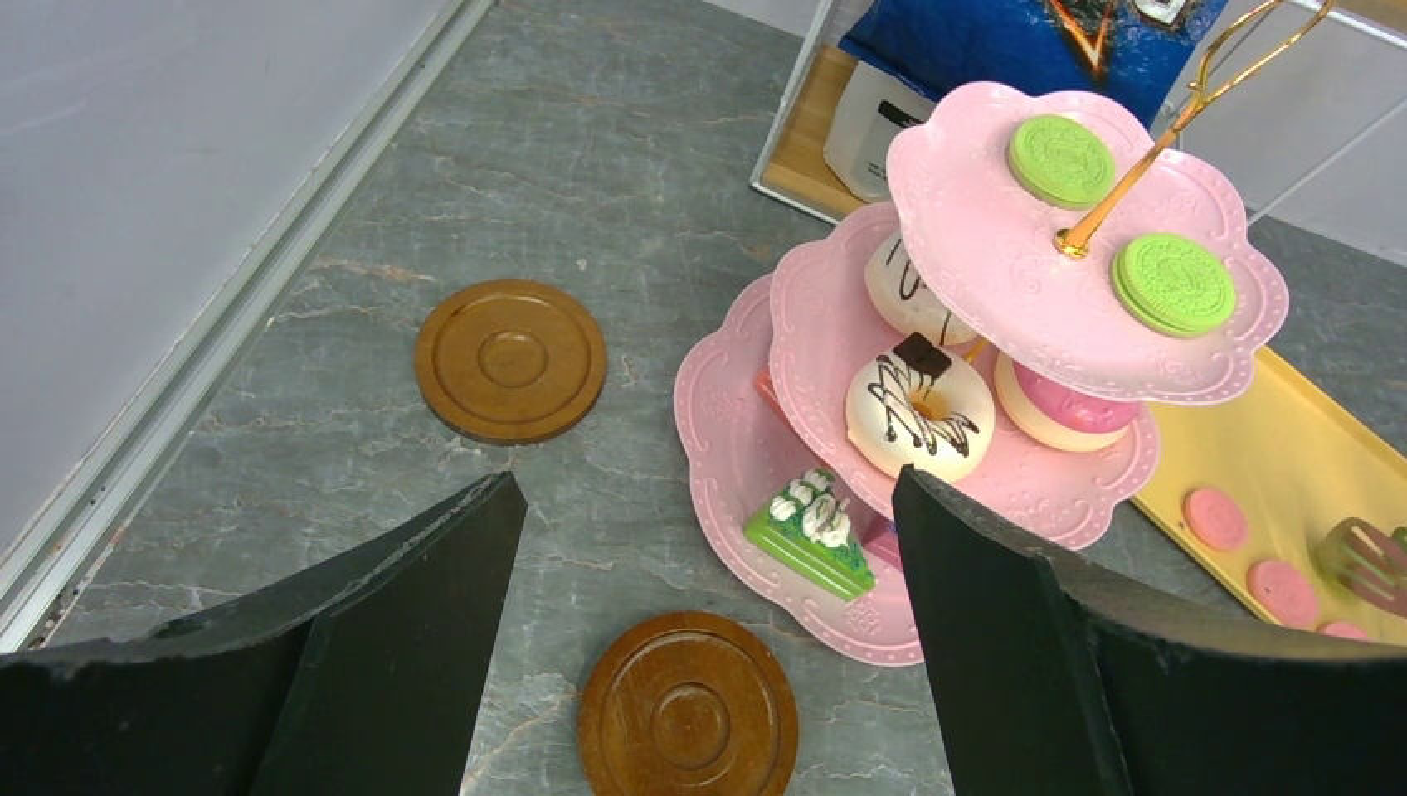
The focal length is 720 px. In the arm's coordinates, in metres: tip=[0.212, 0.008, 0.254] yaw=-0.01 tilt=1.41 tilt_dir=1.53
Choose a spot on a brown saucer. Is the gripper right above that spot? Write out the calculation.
Brown saucer: pixel (686, 722)
Spot straight below the gripper: (603, 673)
Error right in the picture ≈ 0.042 m
Error up in the picture ≈ -0.021 m
Picture right, in the arm's axes = (cos(yaw), sin(yaw)) = (cos(-0.01), sin(-0.01)) = (1.000, -0.010)
Picture up, in the arm's axes = (-sin(yaw), cos(yaw)) = (0.010, 1.000)
Move = error right · picture right + error up · picture up = 0.042 · (1.000, -0.010) + (-0.021) · (0.010, 1.000) = (0.042, -0.021) m
Goal = tip + move = (0.212, 0.008) + (0.042, -0.021) = (0.254, -0.013) m
Length of the move = √(0.042² + (-0.021)²) = 0.047 m
Lined up (within 0.02 m)? 0.047 ≥ 0.02, so no
